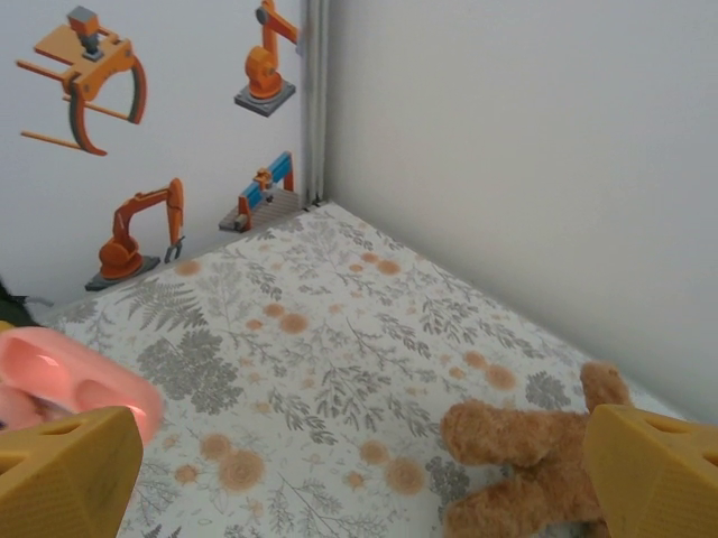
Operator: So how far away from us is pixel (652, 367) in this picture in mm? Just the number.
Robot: 602
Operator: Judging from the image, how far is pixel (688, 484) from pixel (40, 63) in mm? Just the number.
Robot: 707
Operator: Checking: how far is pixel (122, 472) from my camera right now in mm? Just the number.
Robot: 89
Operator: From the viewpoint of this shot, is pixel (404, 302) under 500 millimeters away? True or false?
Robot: false
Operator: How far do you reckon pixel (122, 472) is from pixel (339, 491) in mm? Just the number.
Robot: 411
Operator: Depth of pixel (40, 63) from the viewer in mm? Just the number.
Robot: 539
